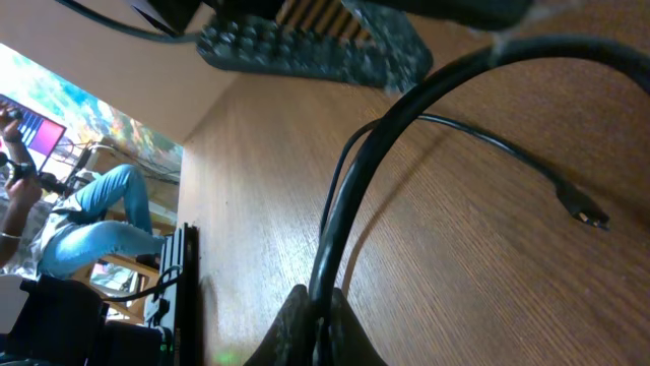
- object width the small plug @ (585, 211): 14 mm.
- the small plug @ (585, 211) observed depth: 179 mm.
